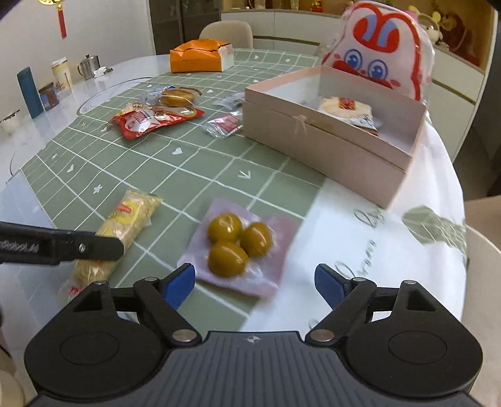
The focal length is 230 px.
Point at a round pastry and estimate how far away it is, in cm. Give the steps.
Pixel: (227, 260)
Edges: (209, 252), (245, 266)
Size in pixels = sqrt((245 - 209)^2 + (266 - 252)^2) = 39 px
Physical size ≈ 2.7 cm
Depth = focal length * physical size / size in pixels = 230 * 2.7 / 39 = 15.9 cm
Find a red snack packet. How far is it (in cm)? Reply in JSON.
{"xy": [141, 120], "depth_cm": 30.0}
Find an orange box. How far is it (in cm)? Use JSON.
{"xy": [197, 55], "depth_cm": 48.4}
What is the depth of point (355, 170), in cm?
21.0
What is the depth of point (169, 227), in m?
0.197
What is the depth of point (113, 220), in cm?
17.0
